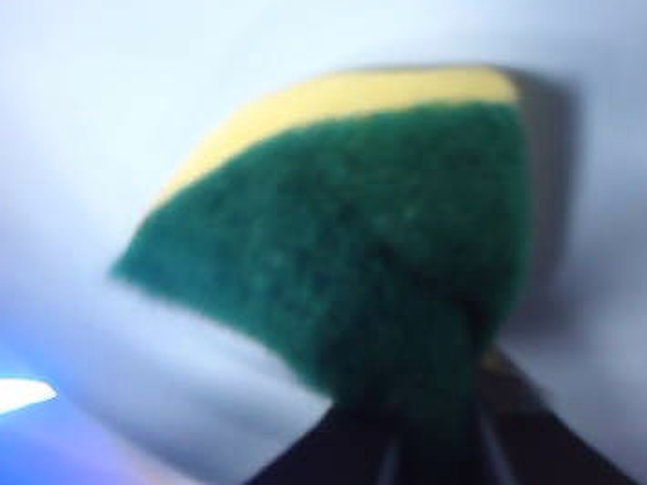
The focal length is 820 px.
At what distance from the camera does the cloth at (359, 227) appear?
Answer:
4.7 inches.
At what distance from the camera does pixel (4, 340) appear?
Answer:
7.7 inches.
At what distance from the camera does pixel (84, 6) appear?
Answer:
5.5 inches.
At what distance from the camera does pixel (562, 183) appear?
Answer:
5.1 inches.
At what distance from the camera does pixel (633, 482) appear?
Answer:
3.3 inches.
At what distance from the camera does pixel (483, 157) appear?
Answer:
4.9 inches.
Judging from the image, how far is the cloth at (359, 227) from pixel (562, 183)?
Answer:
1.4 inches.
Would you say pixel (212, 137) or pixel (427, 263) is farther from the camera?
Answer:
Pixel (212, 137).
